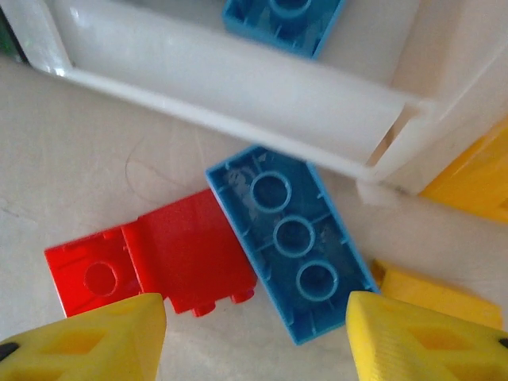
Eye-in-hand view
Operator: Does the loose red brick at (159, 259) lie more than 2 centimetres from the gripper's line of approach? Return a boolean.
Robot: true
Operator: which way does the loose red brick at (159, 259) need to move to get to the loose blue brick at (289, 238)? left or right?
Robot: right
Operator: So the gripper's too close to the loose blue brick at (289, 238) — which way should it move in the image, up or down?
Robot: down
